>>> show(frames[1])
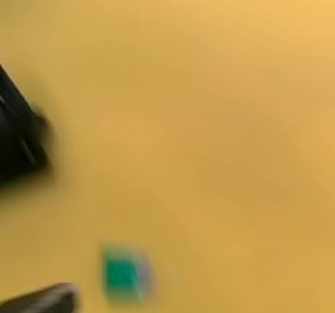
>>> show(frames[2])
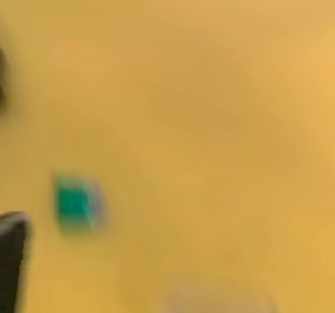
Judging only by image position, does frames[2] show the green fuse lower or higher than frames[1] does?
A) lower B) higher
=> B
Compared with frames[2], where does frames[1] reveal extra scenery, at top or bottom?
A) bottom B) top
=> B
